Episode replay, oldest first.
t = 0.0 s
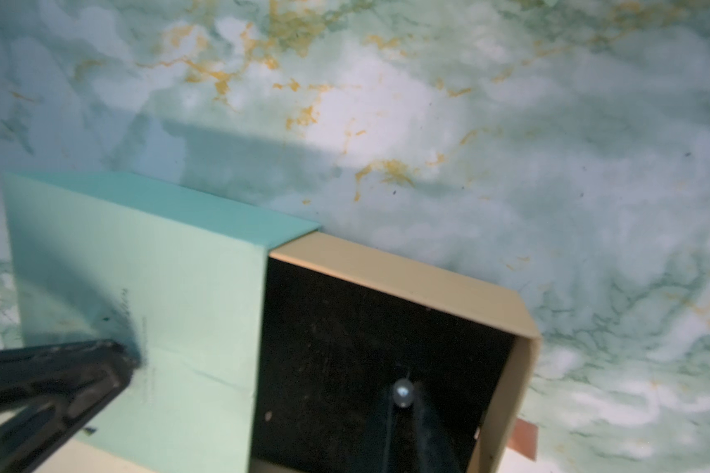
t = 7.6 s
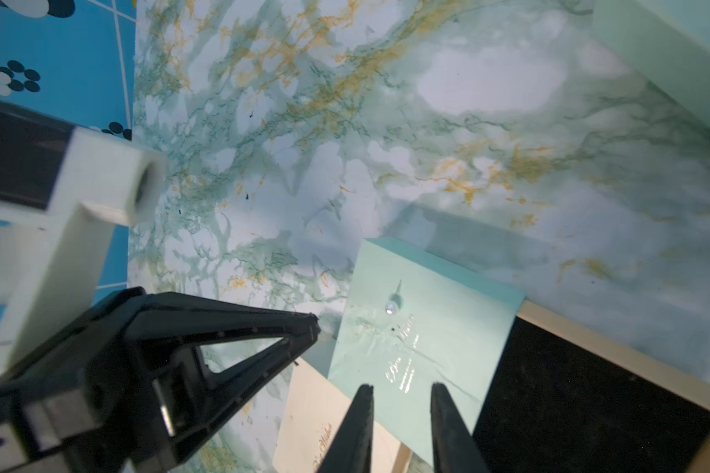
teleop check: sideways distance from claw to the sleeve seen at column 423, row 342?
The side offset from the fingertips to the sleeve seen at column 423, row 342 works out to 1.5 cm right.
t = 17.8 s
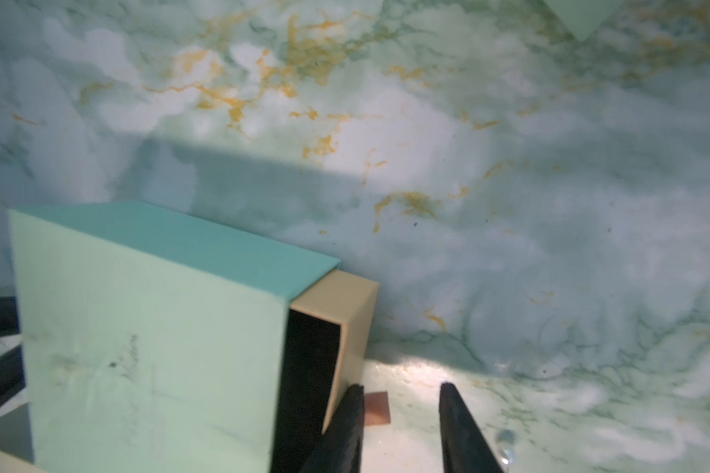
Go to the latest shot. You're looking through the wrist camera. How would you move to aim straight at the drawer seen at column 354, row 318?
Centering the claw on the drawer seen at column 354, row 318 means moving it 1.2 cm left and 3.3 cm up.
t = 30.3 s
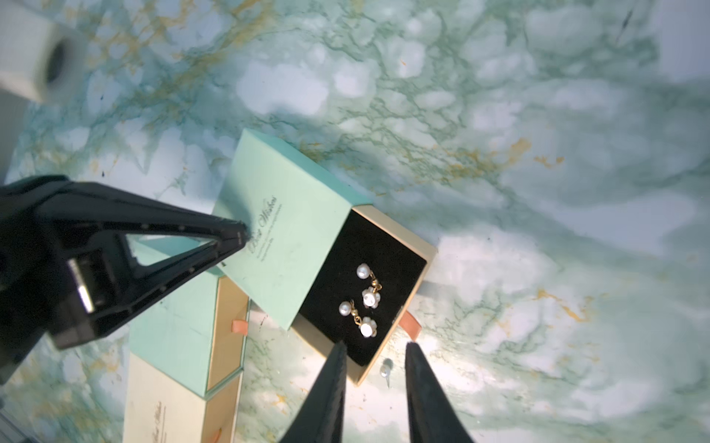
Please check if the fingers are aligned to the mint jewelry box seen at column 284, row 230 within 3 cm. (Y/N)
N
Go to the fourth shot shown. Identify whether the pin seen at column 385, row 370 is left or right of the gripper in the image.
Aligning the TCP with the pin seen at column 385, row 370 requires a shift to the right.
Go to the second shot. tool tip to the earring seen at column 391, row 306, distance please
The distance separating the earring seen at column 391, row 306 from the fingertips is 6.2 cm.
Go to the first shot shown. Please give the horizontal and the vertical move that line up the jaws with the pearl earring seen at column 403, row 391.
Lining up the fingers on the pearl earring seen at column 403, row 391 means moving them 0.2 cm right and 0.9 cm up.
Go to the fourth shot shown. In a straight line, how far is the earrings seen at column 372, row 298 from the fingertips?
Measured from the fingertips, the earrings seen at column 372, row 298 are 5.2 cm away.
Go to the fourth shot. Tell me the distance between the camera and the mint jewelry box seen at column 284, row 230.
The camera sees the mint jewelry box seen at column 284, row 230 at a depth of 15.5 cm.
